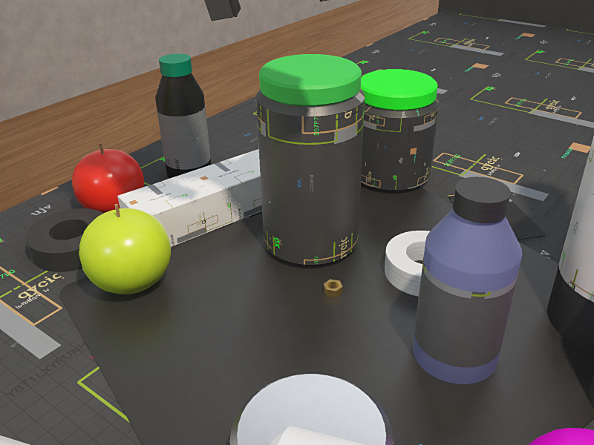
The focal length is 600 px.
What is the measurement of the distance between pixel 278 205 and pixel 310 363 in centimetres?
12.6

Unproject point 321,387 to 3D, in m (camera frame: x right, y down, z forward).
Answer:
(0.014, 0.092, 0.336)

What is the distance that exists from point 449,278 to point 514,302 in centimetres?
13.0

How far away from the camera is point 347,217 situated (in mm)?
470

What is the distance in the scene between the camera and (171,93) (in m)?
0.567

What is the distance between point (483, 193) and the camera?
0.332 m

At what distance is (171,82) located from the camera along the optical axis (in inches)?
22.28

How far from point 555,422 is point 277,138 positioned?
25.6 centimetres

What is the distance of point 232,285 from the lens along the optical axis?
0.469m

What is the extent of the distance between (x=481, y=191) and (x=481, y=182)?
11 millimetres

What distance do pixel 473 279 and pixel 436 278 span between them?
22 mm

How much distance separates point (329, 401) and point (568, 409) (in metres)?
0.152

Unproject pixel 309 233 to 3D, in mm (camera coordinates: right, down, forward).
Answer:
(9, 8, 464)

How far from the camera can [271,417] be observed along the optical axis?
319mm

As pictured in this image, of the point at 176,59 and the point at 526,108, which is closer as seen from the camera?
the point at 176,59

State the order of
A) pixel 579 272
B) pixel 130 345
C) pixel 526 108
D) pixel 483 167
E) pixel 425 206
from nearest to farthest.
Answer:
pixel 579 272 → pixel 130 345 → pixel 425 206 → pixel 483 167 → pixel 526 108

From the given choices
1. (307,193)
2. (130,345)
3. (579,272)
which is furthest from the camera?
(307,193)

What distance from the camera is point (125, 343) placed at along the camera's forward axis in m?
0.418

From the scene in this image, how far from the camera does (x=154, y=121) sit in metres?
2.866

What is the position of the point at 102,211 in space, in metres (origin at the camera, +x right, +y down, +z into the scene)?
(-0.175, -0.010, 0.540)

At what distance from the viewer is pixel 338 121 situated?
419 mm

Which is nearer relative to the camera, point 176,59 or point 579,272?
point 579,272
